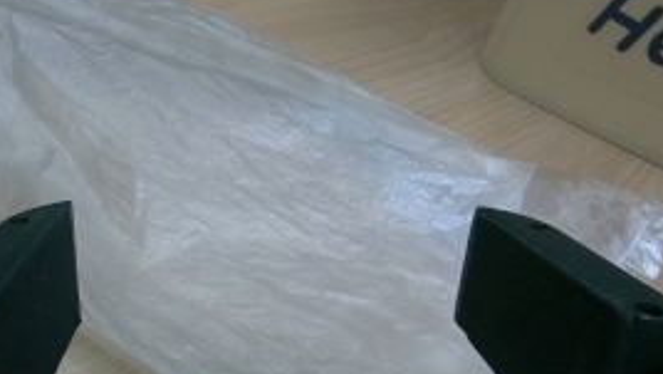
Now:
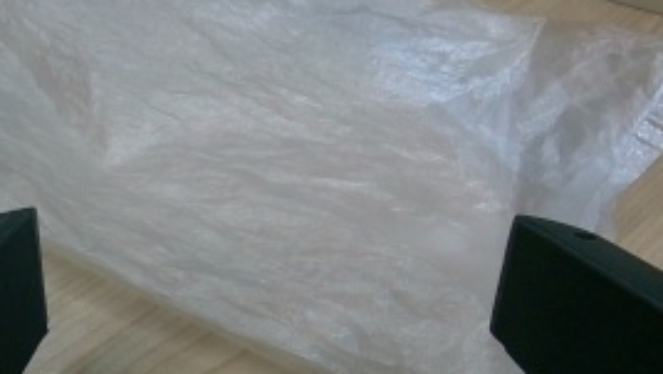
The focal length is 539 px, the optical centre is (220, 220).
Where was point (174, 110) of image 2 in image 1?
[206, 218]
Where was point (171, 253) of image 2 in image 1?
[197, 351]
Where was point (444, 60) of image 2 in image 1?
[446, 193]
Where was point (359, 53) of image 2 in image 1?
[373, 180]
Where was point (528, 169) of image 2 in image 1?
hidden
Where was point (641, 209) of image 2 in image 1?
hidden
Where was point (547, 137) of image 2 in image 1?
hidden
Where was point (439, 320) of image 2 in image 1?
out of view
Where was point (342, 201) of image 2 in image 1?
[352, 316]
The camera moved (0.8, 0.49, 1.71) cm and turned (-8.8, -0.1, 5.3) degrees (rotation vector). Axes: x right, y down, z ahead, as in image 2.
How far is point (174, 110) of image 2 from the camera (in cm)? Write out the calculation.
Same point in image 1: (206, 218)
Lens distortion: small
Without the rotation = (206, 218) rotated by (8.8, 0.1, -5.3) degrees = (203, 136)
Parallax in x = 203 - 174 = 29 px
Pixels from centre = 203 - 220 = -17 px
Depth = (focal length * move right - pixels from centre * move ahead) / parallax = (539 * 0.8 - (-17) * 1.71) / 29 = (431.2 - (-29.07)) / 29 = 460.27 / 29 = 15.9 cm
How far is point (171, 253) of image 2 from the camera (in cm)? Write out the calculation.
Same point in image 1: (197, 351)
Lens distortion: small
Without the rotation = (197, 351) rotated by (8.8, 0.1, -5.3) degrees = (207, 267)
Parallax in x = 207 - 171 = 36 px
Pixels from centre = 207 - 220 = -13 px
Depth = (focal length * move right - pixels from centre * move ahead) / parallax = (539 * 0.8 - (-13) * 1.71) / 36 = (431.2 - (-22.23)) / 36 = 453.43 / 36 = 12.6 cm
